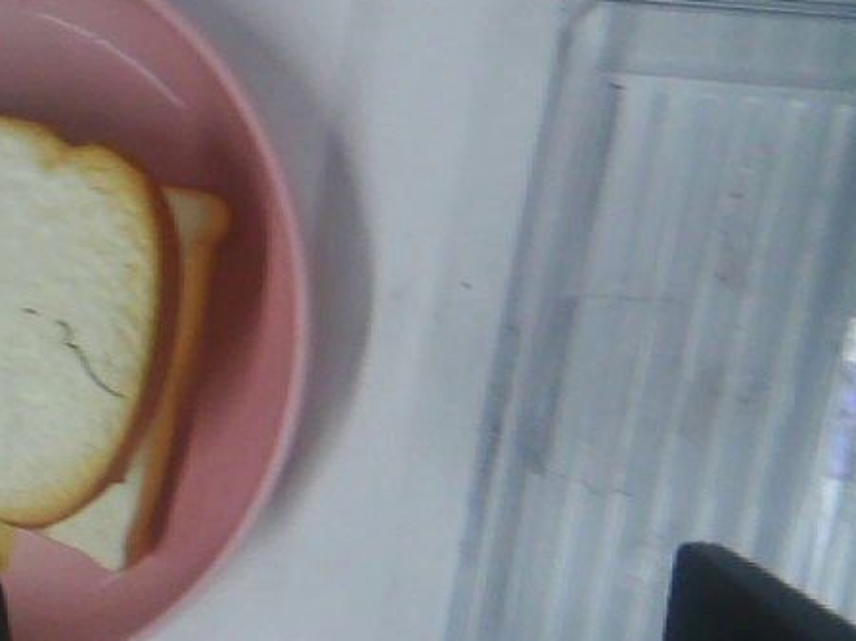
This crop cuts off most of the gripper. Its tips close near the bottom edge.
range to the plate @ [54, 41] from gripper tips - 20.9 centimeters.
